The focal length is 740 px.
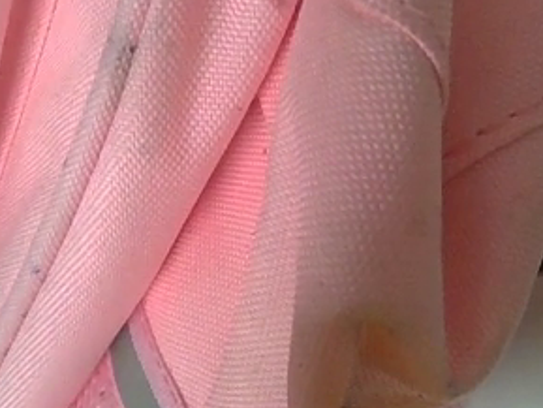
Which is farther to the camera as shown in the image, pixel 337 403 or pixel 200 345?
pixel 200 345

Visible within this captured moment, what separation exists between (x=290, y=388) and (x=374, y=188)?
2.5 cm

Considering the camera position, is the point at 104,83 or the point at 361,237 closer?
the point at 361,237

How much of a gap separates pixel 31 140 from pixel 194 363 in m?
0.049

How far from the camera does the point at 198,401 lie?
12.7cm

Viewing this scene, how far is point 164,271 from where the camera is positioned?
0.131 meters

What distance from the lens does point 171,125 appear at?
0.115 meters

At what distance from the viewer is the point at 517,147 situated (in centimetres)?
10.2

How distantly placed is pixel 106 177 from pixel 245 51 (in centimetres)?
3.0

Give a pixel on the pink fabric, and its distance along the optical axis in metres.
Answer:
(166, 106), 0.114 metres

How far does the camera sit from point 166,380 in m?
0.131

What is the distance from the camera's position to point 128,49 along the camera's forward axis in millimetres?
113

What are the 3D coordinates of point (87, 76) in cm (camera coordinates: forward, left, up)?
(12.1, 3.0, 2.1)

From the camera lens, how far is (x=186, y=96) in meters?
0.114

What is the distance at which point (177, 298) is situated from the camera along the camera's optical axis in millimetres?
130

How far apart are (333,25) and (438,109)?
0.017m

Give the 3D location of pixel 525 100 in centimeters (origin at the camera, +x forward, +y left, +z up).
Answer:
(10.1, -3.5, 1.4)
